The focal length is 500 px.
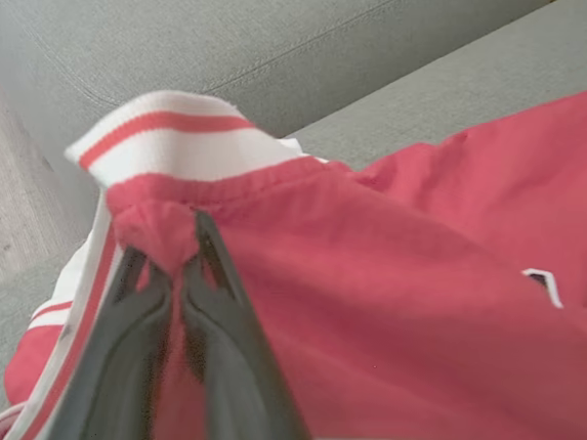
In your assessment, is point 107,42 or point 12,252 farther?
point 12,252

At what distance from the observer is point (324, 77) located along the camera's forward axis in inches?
17.95

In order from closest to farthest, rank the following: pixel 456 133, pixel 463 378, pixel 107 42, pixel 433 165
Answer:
pixel 463 378 < pixel 433 165 < pixel 456 133 < pixel 107 42

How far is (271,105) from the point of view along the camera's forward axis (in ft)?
1.422

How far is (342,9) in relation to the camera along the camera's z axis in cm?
46.3

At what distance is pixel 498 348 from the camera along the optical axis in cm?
12.4

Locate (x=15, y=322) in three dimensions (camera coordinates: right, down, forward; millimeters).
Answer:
(-128, 50, 216)

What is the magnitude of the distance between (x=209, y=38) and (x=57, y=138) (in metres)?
0.189

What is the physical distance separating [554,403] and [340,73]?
37.7cm

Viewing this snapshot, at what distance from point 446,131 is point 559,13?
16.7 cm

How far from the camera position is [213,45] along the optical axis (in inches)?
16.39

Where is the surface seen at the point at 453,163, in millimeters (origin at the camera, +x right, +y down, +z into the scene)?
(72, -27, 252)

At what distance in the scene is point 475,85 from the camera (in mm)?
320

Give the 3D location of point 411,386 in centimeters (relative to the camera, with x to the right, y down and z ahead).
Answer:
(2.6, 3.8, 12.7)

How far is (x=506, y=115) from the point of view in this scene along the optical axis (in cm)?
29.3

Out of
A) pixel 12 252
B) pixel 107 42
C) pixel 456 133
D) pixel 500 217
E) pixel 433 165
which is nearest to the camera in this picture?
pixel 500 217

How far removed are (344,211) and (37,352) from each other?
141mm

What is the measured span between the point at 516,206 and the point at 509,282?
0.329 feet

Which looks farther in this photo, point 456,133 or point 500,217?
point 456,133

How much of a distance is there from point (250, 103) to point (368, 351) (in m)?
0.329

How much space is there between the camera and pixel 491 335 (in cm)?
12.3

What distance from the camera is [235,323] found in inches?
3.13
